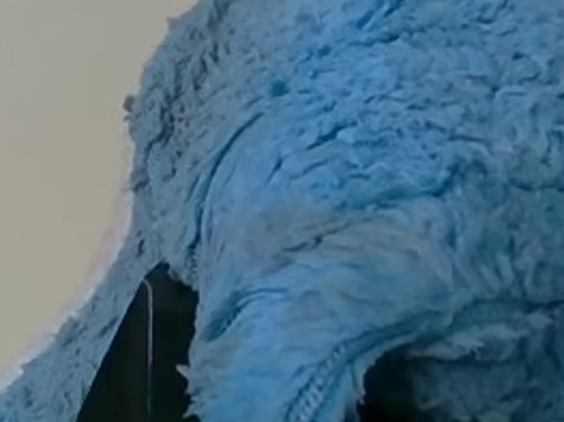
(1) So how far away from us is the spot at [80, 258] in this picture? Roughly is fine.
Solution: 27 cm
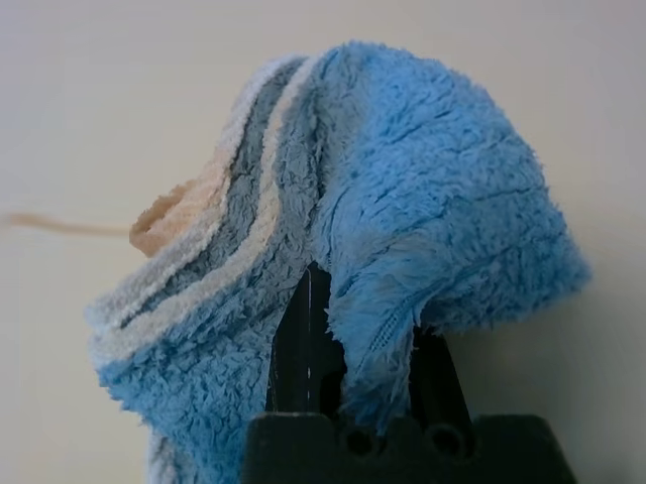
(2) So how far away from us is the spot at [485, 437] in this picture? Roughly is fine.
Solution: 6 cm
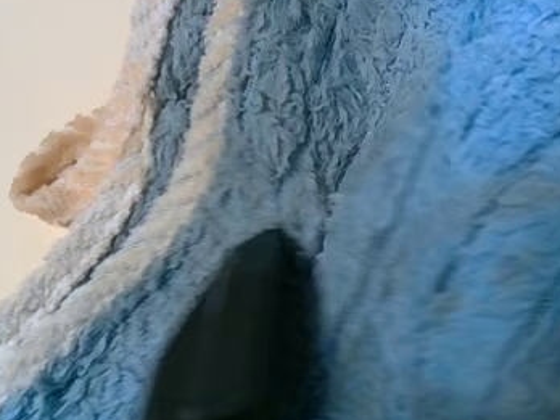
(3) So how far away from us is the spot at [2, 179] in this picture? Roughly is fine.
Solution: 17 cm
